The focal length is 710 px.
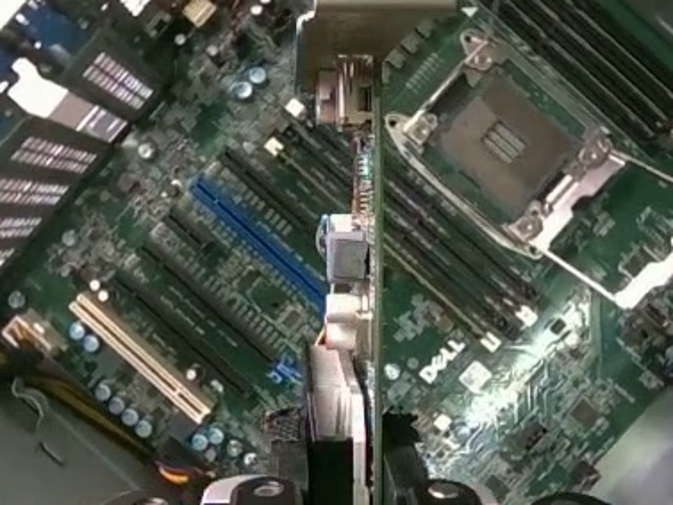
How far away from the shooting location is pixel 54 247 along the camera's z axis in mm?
347

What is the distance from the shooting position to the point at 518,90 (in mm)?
347

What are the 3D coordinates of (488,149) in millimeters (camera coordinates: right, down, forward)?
(74, -51, 348)

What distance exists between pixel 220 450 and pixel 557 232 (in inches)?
7.74

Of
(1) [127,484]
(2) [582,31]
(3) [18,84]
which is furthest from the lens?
(2) [582,31]

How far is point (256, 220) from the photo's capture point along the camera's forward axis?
1.142 feet

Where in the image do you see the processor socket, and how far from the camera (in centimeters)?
(520, 143), 35.0 centimeters

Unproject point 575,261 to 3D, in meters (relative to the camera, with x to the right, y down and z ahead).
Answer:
(0.118, 0.004, 0.353)

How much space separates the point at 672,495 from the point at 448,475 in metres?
0.12

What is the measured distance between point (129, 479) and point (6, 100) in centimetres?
18.3

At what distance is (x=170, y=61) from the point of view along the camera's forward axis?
13.40 inches

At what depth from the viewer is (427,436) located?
35.5 centimetres

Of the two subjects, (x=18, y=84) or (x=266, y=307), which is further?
(x=266, y=307)

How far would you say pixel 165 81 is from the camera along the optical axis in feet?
1.10

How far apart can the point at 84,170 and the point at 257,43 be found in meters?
0.10

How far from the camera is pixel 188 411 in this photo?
338 mm

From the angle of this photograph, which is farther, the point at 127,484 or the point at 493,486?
the point at 493,486

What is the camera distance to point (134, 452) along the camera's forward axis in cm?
34.6
